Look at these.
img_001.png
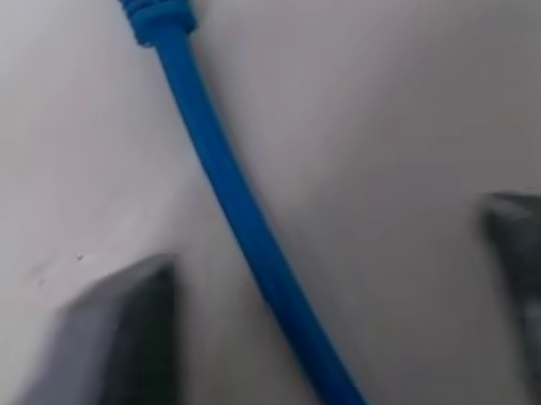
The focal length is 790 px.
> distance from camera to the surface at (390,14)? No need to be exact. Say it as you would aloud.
five inches
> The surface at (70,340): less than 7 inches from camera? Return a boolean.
true
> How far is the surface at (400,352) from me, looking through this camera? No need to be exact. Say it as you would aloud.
four inches
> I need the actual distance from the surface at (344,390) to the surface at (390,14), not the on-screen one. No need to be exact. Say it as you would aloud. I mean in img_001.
two inches
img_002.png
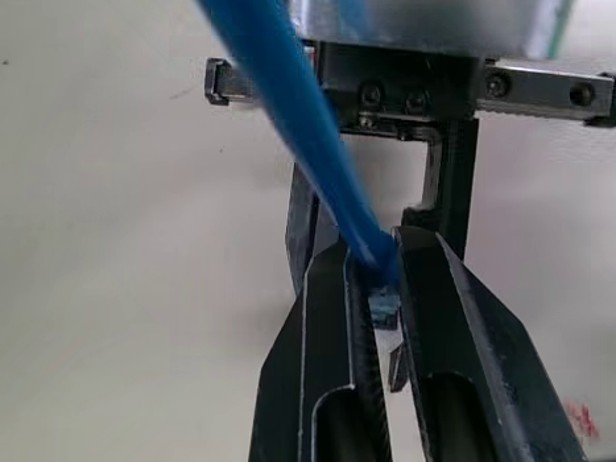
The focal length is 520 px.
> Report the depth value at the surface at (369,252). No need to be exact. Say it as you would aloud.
three inches
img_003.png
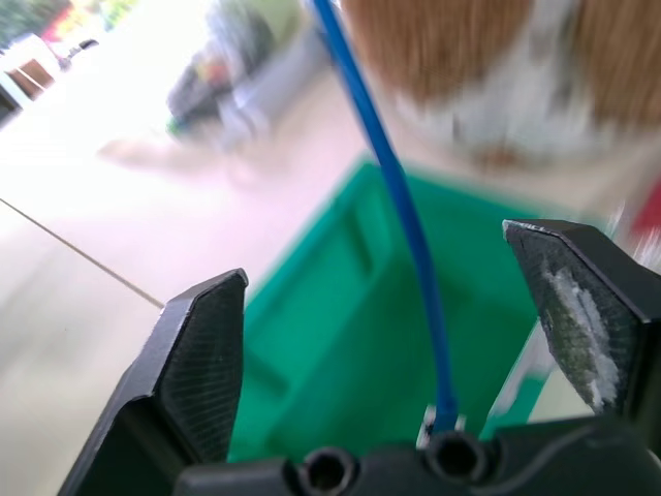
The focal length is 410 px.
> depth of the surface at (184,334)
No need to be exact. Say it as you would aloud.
three inches
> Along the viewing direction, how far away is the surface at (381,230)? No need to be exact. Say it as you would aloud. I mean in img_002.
three inches
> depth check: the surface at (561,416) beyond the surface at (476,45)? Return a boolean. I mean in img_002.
false
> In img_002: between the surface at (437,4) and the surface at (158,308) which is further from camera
the surface at (158,308)
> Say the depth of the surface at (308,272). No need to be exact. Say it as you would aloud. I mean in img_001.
four inches
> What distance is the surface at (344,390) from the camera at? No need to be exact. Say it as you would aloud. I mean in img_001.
four inches
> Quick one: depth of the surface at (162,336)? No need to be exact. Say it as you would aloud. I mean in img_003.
three inches
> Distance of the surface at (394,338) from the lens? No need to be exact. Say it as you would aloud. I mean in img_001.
four inches
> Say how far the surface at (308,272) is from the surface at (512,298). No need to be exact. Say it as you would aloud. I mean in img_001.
one inch
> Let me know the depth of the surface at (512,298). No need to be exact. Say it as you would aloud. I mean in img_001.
three inches
